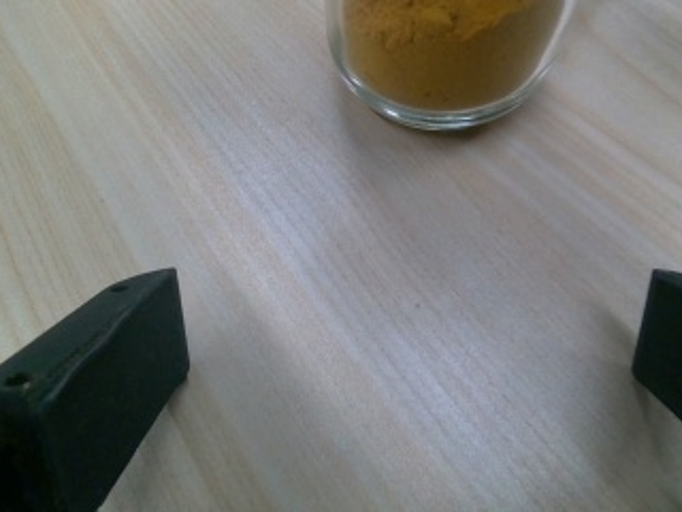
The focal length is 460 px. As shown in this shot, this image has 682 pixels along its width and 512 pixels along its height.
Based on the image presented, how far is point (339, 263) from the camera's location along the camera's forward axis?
0.151m

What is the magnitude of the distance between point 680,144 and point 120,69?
0.219m

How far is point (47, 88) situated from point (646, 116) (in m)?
0.234

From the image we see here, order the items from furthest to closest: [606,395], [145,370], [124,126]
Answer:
[124,126] → [606,395] → [145,370]

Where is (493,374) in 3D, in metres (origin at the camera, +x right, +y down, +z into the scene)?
(0.045, 0.035, 0.133)

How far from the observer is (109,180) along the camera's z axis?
16.9 cm

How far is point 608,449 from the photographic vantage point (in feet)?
0.403

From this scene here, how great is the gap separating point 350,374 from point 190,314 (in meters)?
0.054

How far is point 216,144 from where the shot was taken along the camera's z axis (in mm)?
174

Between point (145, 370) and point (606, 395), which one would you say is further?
point (606, 395)

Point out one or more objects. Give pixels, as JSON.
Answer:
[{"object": "glass jar", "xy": [448, 52]}]

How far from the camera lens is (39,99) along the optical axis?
0.187 meters

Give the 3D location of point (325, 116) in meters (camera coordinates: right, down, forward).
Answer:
(-0.006, -0.053, 0.177)

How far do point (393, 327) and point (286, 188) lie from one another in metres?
0.062

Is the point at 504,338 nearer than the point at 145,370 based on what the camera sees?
No

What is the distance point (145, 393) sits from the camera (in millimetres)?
91

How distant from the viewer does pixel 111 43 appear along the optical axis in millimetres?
199

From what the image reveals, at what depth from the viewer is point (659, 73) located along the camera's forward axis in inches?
6.99
